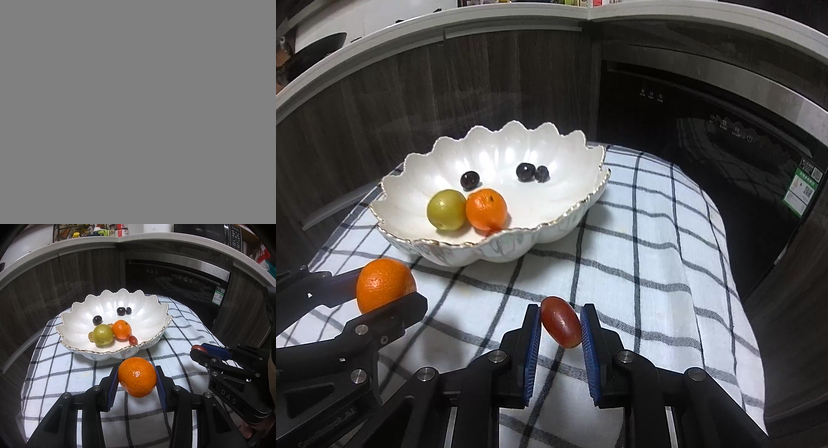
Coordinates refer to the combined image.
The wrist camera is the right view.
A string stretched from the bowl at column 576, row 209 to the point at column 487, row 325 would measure 0.121 m.
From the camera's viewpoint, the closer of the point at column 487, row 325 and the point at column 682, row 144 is the point at column 487, row 325.
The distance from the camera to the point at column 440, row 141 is 0.342 m.
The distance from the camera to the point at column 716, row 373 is 0.118 m.
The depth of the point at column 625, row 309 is 0.186 m.
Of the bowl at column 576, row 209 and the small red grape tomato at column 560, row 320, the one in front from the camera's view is the small red grape tomato.
